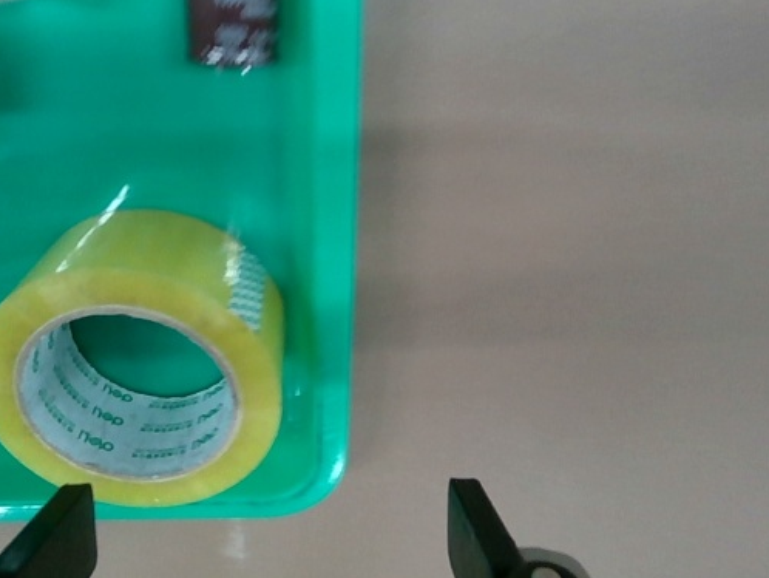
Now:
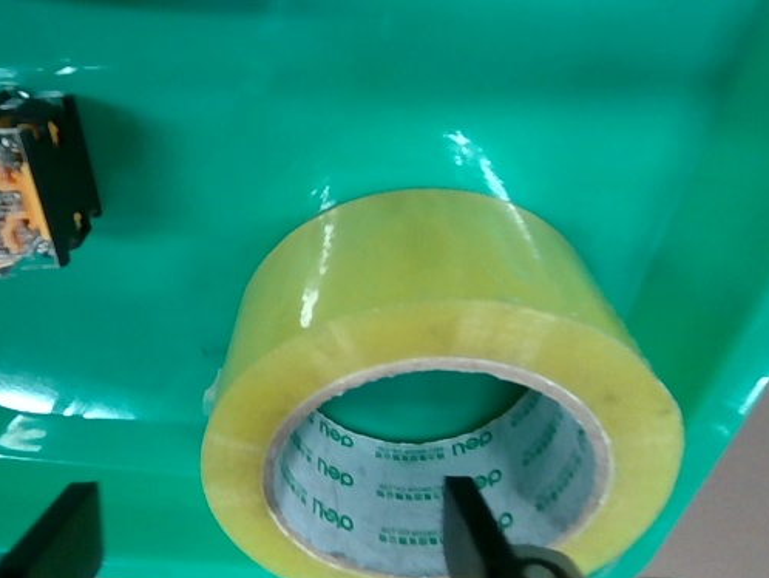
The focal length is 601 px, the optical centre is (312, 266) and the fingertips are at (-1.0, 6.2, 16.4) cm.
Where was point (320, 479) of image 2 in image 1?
[92, 419]
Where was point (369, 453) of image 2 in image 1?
[144, 405]
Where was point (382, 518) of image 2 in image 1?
[138, 443]
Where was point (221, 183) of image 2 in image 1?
out of view
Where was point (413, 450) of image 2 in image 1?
[178, 401]
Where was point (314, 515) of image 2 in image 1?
[78, 439]
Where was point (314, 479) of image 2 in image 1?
[86, 419]
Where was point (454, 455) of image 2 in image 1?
[203, 400]
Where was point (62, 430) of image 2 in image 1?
out of view
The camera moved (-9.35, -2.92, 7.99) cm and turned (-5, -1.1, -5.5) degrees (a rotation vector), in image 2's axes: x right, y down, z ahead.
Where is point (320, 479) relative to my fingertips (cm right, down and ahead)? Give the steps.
Match in image 1: (92, 419)
Lens distortion: small
Without the rotation = (92, 419) rotated by (5, 1.1, 5.5) degrees = (98, 343)
Disparity in x = 98 - 320 = -222 px
Pixels from centre = 98 - 312 = -214 px
Depth = (focal length * move right - pixels from centre * move ahead) / disparity = (601 * (-9.35) - (-214) * 7.99) / (-222) = (-5619.35 - (-1709.86)) / (-222) = -3909.49 / (-222) = 17.6 cm
Right of the camera = (x - centre x) * depth / focal length = (320 - 312) * 17.6 / 601 = 0.2 cm
Down from the camera = (y - centre y) * depth / focal length = (479 - 266) * 17.6 / 601 = 6.2 cm
Offset = (right, down, depth) - fingertips = (0.2, 6.2, 17.6) - (-1.0, 6.2, 16.4) = (1.2, 0.0, 1.2) cm
Between the fingers? maybe
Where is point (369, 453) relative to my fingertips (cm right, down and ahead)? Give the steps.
Match in image 1: (144, 405)
Lens distortion: small
Without the rotation = (144, 405) rotated by (5, 1.1, 5.5) degrees = (149, 334)
Disparity in x = 149 - 369 = -220 px
Pixels from centre = 149 - 312 = -163 px
Depth = (focal length * move right - pixels from centre * move ahead) / disparity = (601 * (-9.35) - (-163) * 7.99) / (-220) = (-5619.35 - (-1302.37)) / (-220) = -4316.98 / (-220) = 19.6 cm
Right of the camera = (x - centre x) * depth / focal length = (369 - 312) * 19.6 / 601 = 1.9 cm
Down from the camera = (y - centre y) * depth / focal length = (453 - 266) * 19.6 / 601 = 6.1 cm
Offset = (right, down, depth) - fingertips = (1.9, 6.1, 19.6) - (-1.0, 6.2, 16.4) = (2.9, -0.1, 3.2) cm
Between the fingers? no
